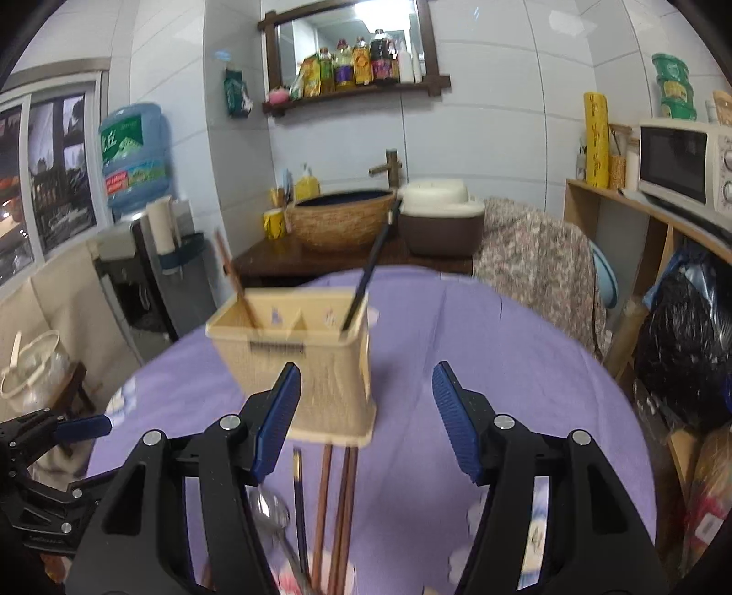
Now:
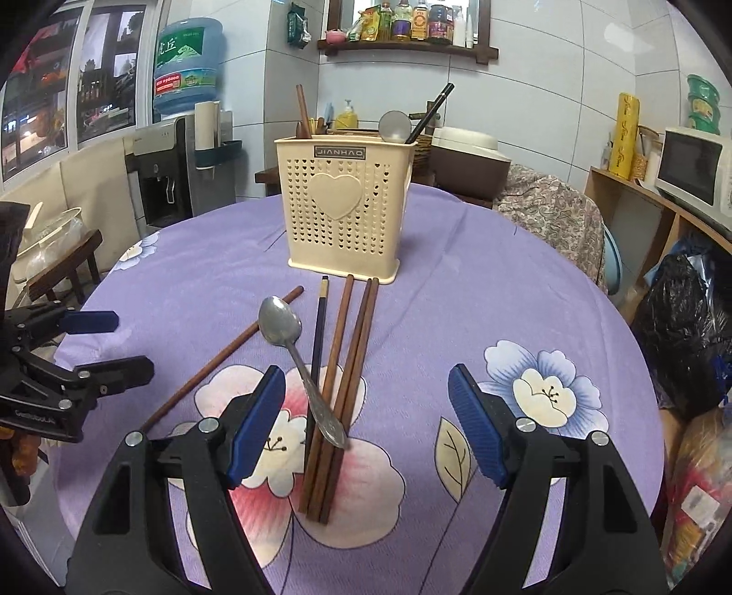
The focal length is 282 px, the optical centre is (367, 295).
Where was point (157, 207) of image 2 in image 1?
[135, 309]
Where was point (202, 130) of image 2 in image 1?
[159, 233]
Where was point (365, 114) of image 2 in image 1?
[325, 175]
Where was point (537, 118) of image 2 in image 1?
[502, 142]
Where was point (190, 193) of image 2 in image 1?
[162, 298]
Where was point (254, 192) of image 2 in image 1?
[226, 283]
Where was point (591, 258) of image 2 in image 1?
[584, 288]
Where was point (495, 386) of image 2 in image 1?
hidden
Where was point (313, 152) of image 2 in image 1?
[249, 347]
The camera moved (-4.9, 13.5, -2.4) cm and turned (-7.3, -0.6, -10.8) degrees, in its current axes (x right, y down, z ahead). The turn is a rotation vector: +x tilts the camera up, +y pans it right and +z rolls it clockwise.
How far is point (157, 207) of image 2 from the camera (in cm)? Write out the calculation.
In image 1: (135, 309)
Lens distortion: too large to triangulate
Estimated depth ≈ 84.3 cm
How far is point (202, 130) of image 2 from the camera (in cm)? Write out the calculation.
In image 1: (159, 233)
Lens distortion: too large to triangulate
Estimated depth ≈ 67.0 cm
